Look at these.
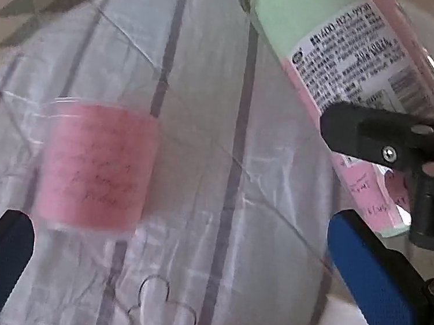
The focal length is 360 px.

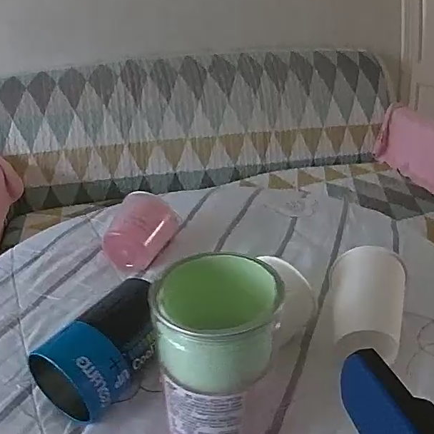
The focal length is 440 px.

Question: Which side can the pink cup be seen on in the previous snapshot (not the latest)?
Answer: Left.

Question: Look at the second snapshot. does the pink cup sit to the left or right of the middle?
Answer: Left.

